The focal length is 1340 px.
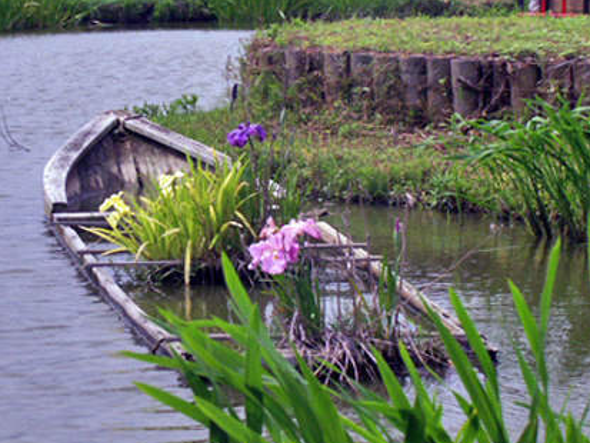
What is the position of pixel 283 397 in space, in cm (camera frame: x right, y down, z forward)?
(-2, 30, 228)

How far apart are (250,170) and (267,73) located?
478 centimetres

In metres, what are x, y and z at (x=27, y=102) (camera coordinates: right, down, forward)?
(-3.26, -1.45, 16.24)

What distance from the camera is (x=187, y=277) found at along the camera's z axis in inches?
281

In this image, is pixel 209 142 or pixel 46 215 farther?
pixel 209 142

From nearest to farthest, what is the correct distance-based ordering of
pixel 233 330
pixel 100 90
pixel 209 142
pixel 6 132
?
pixel 233 330, pixel 209 142, pixel 6 132, pixel 100 90

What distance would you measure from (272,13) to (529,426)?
24584 mm

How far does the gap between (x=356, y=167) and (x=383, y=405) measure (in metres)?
7.53

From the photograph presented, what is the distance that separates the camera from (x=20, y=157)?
1212 centimetres

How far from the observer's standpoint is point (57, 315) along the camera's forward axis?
6776 millimetres

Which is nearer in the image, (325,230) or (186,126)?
(325,230)

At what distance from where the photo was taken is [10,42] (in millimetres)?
24393

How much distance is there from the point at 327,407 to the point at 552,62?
8.44 meters

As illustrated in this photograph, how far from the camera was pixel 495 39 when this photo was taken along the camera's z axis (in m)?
11.8

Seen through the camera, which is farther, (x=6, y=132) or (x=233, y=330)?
(x=6, y=132)

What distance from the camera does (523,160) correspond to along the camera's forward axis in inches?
303

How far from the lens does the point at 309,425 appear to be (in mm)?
2092

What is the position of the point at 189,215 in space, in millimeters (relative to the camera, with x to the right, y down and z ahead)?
(-572, -35, 7228)

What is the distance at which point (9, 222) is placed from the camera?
920 cm

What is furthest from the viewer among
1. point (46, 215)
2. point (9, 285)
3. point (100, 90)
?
point (100, 90)

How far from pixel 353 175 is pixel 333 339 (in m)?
4.06

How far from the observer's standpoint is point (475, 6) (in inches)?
1049

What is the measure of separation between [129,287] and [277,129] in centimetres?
368
